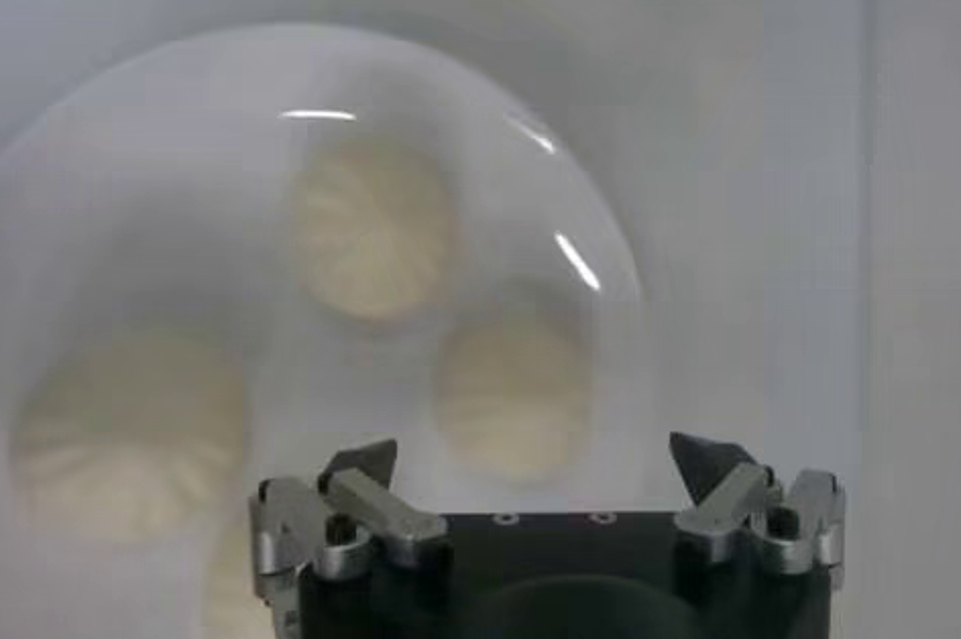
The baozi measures 74 millimetres across.
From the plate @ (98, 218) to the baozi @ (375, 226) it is 113 millimetres.
